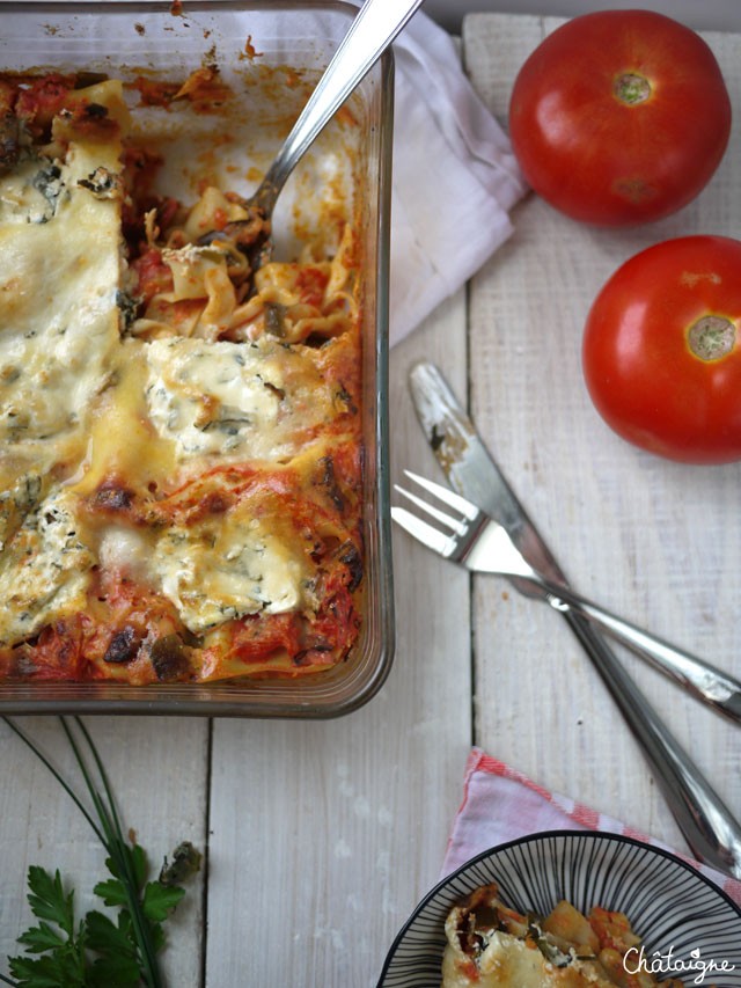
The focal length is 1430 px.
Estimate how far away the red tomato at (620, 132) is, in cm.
52.5
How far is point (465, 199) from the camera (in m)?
0.561
